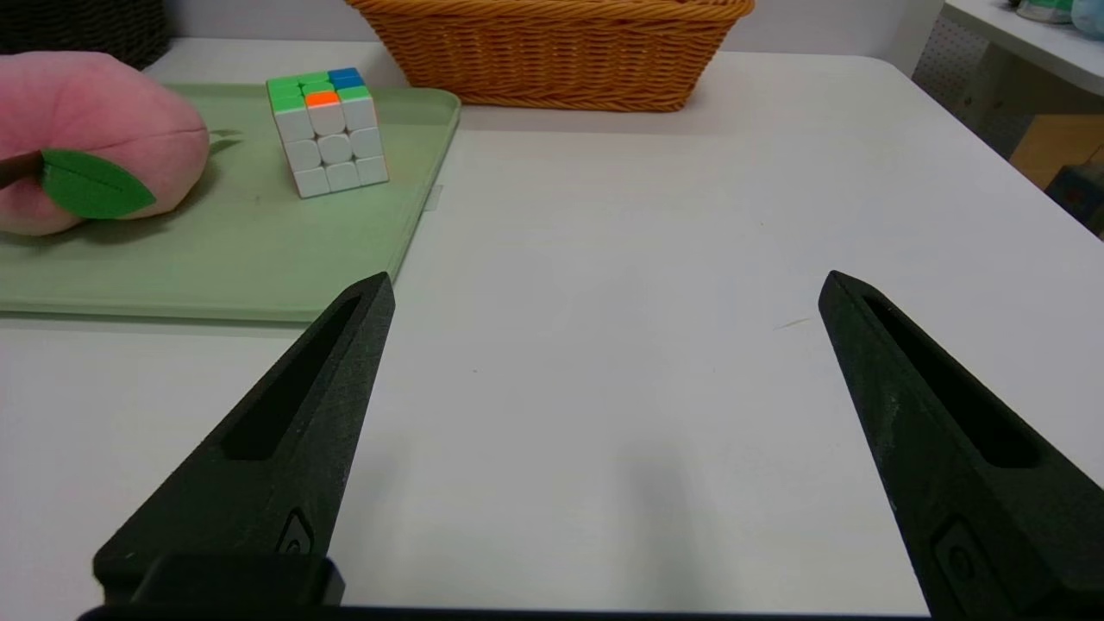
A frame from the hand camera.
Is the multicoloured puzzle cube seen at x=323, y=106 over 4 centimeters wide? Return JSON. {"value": true}
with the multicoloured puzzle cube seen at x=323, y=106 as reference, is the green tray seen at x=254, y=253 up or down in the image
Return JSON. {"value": "down"}
